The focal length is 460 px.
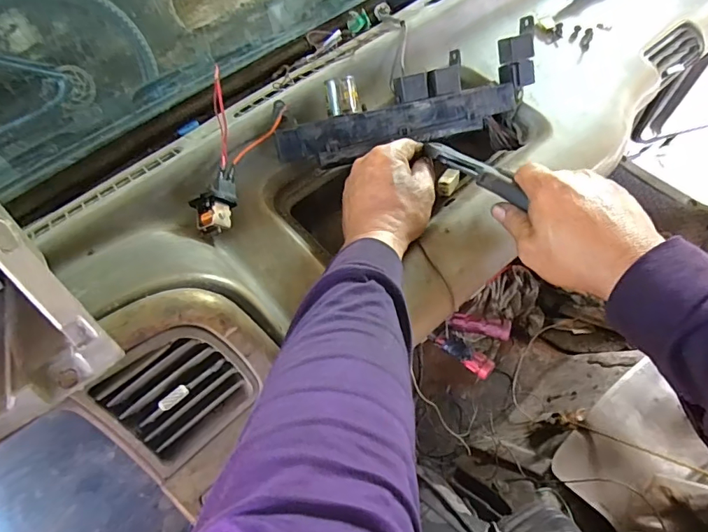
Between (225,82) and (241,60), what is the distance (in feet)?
0.102

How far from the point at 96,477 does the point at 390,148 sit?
37.7 centimetres

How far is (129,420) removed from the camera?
31.1cm

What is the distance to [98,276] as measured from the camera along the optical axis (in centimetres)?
35.7

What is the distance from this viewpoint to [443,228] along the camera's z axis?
1.438 ft

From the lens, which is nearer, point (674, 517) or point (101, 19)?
point (674, 517)

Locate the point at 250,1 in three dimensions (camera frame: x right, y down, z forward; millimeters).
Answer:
(-423, -1075, 1873)

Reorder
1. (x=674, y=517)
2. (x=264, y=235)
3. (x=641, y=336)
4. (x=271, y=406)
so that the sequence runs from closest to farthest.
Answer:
(x=271, y=406)
(x=641, y=336)
(x=264, y=235)
(x=674, y=517)

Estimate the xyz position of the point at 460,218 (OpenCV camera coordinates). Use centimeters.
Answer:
(10.3, -4.6, 44.4)

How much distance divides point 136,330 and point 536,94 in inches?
18.62

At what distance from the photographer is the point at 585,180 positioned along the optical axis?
355 mm

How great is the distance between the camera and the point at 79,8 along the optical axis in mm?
1500

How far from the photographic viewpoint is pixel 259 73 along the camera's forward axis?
0.570 m

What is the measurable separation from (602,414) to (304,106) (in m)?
0.597

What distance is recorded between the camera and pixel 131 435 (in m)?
0.311

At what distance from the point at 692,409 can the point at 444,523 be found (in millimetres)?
252

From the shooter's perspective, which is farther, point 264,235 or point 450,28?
point 450,28

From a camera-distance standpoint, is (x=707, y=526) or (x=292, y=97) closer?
(x=292, y=97)

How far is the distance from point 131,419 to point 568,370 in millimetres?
794

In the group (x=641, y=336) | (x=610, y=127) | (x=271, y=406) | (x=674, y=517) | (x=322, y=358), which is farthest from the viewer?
(x=674, y=517)

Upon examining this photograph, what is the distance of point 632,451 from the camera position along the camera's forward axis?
62.1 cm

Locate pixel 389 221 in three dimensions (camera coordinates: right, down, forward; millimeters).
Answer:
(30, -38, 397)

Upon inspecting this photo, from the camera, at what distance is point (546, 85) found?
523mm
